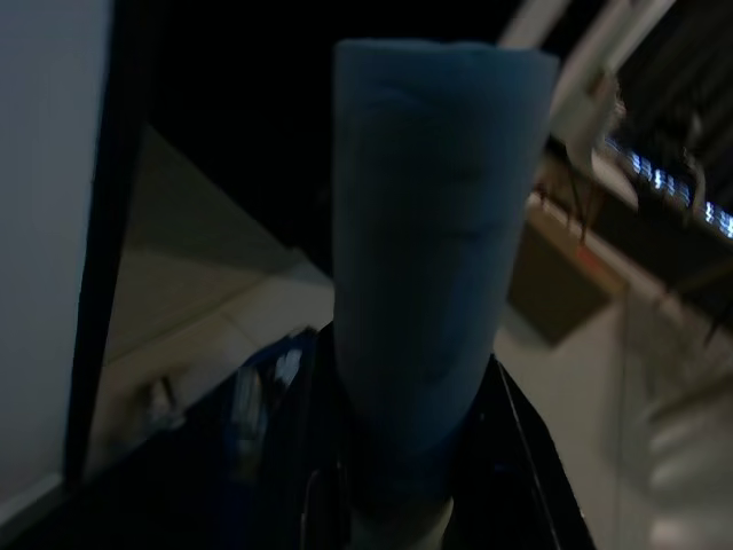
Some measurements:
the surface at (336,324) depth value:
0.070m
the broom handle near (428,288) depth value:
0.058m
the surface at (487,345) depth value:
0.067m
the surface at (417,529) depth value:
0.082m
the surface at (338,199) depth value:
0.061m
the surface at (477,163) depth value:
0.055m
